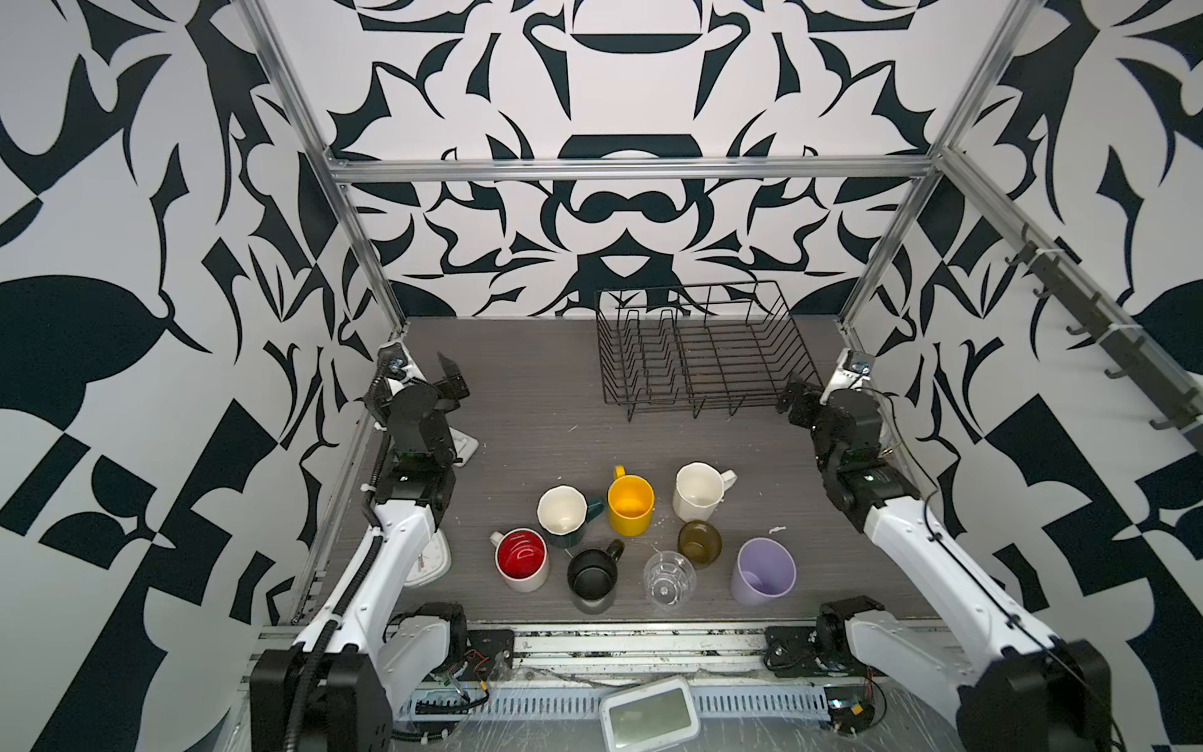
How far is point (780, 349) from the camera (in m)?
1.110
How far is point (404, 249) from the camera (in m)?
1.127
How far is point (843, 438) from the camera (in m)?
0.613
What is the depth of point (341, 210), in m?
1.017
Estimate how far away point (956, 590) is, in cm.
46.4
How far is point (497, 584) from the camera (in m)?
0.799
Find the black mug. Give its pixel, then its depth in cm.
(593, 574), 82.7 cm
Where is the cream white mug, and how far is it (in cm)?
(699, 487), 88.8 cm
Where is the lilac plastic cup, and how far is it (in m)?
(760, 576), 0.829 m
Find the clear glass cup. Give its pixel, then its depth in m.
(670, 577), 0.830 m
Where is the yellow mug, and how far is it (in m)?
(630, 501), 0.902 m
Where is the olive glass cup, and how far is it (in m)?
(700, 543), 0.859 m
